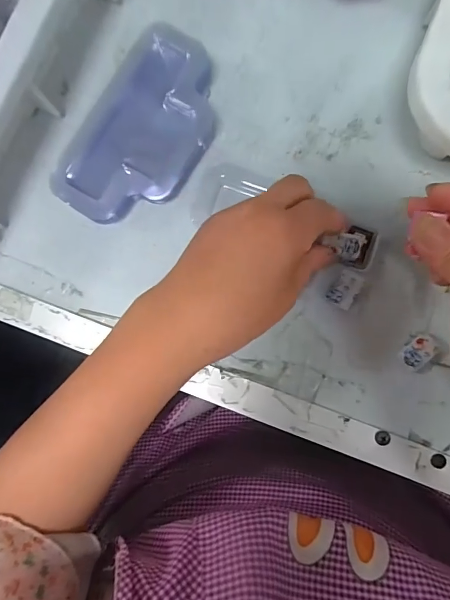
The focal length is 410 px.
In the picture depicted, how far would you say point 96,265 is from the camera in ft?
0.999

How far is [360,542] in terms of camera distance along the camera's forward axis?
22.2 centimetres

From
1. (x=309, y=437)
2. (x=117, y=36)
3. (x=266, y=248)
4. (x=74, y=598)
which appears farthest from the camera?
(x=117, y=36)

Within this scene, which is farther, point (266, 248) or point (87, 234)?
point (87, 234)

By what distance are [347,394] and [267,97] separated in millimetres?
225

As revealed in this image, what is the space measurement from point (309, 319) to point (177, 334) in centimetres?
11.7

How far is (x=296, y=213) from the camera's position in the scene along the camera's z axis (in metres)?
0.225

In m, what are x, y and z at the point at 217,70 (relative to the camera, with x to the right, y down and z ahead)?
(-0.006, -0.174, 0.310)

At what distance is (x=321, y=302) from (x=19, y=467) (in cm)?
21.7

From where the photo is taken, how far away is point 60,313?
30.3cm

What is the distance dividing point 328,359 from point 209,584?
15.7 cm

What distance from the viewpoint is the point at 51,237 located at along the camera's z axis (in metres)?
0.308

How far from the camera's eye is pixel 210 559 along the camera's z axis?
0.664 ft

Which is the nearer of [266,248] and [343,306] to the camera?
[266,248]

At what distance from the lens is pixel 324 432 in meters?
0.285

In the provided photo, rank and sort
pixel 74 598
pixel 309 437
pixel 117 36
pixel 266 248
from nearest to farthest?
pixel 266 248, pixel 74 598, pixel 309 437, pixel 117 36

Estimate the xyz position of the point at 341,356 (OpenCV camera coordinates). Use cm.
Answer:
(8.2, 4.0, 28.9)

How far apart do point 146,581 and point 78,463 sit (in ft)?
0.242

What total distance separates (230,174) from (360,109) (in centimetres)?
10.6

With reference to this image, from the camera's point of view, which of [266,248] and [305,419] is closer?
[266,248]

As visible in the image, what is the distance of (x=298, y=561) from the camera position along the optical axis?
0.210 metres

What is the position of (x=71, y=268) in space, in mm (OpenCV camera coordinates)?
(-115, -23, 306)

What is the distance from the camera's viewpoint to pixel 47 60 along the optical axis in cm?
31.5
